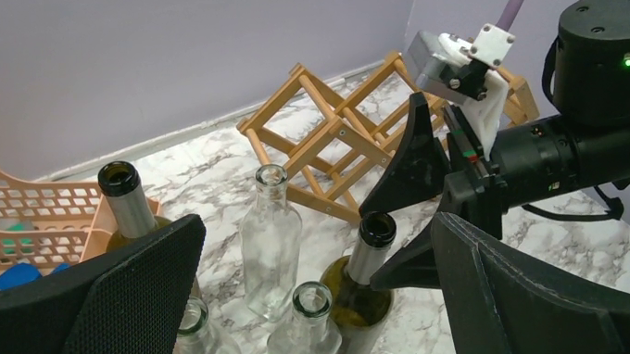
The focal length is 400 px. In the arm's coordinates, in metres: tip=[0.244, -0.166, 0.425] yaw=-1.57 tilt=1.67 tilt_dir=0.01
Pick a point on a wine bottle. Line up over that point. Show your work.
Wine bottle: at (118, 178)
Spot straight below the gripper: below the picture
Offset right in the picture ≈ -0.147 m
Offset up in the picture ≈ 0.127 m
Picture right, in the arm's axes = (cos(yaw), sin(yaw)) = (cos(-1.57), sin(-1.57)) = (0.001, -1.000)
Picture up, in the arm's axes = (-sin(yaw), cos(yaw)) = (1.000, 0.001)
Move = offset right × picture right + offset up × picture up = -0.147 × (0.001, -1.000) + 0.127 × (1.000, 0.001) = (0.127, 0.147) m
Target = tip + move = (0.244, -0.166) + (0.127, 0.147) = (0.371, -0.019) m
Length of the move = √(0.127² + 0.147²) = 0.194 m
Lined up before the move (within 0.02 m)? 0.194 ≥ 0.02, so no
